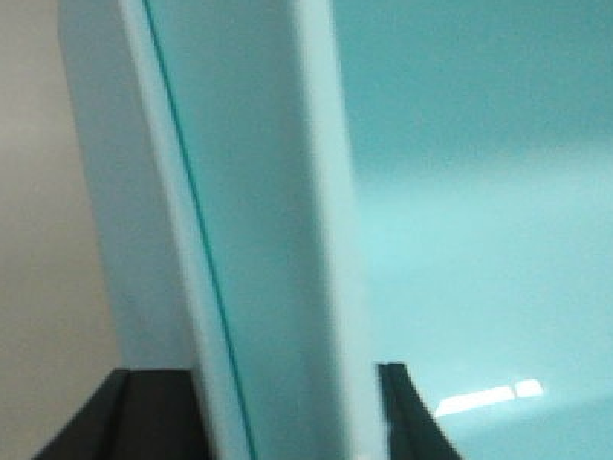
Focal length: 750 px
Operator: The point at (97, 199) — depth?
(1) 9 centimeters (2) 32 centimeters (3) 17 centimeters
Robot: (2) 32 centimeters
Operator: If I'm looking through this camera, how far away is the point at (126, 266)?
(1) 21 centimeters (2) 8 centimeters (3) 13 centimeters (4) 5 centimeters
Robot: (1) 21 centimeters
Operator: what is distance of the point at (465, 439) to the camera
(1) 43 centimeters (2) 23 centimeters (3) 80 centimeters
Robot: (2) 23 centimeters
